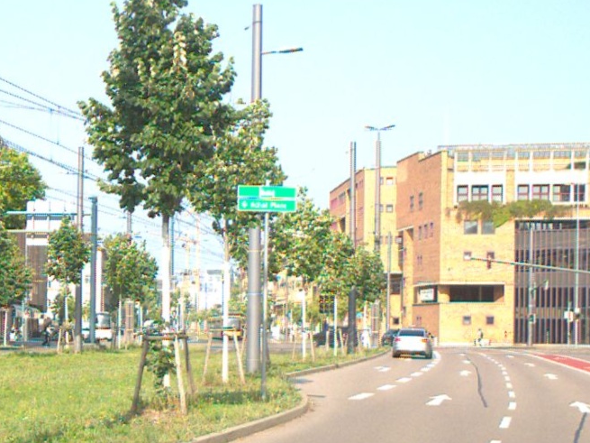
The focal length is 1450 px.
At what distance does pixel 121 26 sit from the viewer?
66.5ft

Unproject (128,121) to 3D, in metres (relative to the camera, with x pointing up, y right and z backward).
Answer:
(1.31, -2.27, -19.89)

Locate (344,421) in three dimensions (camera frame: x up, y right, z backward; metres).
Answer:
(-2.86, 0.74, -22.03)

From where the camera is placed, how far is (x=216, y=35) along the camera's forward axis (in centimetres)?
2010

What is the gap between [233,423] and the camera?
18760 millimetres

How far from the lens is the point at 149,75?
19.9 metres

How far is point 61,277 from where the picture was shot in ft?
221

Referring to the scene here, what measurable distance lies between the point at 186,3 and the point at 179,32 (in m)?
0.53

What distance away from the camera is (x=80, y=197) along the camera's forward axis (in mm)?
71417

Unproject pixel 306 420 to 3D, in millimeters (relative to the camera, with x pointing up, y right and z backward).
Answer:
(-2820, 171, -21714)

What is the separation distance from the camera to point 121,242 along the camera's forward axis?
256 feet

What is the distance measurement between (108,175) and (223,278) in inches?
458

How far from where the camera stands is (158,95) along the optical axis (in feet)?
64.5

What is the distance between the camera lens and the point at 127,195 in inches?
792
